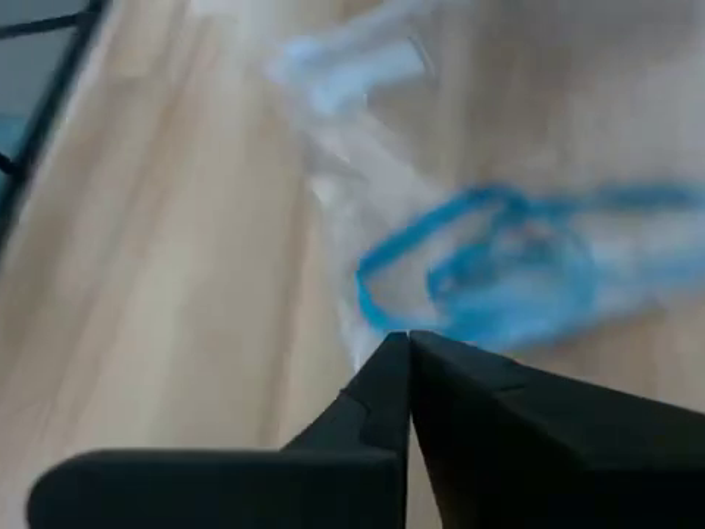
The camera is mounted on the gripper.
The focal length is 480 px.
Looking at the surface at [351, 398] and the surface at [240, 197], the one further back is the surface at [240, 197].
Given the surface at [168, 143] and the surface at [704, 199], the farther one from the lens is the surface at [168, 143].
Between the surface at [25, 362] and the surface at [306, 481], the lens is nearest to the surface at [306, 481].
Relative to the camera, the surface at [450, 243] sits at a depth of 15.1 cm.
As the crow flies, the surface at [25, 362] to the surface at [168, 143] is 10.2 cm.
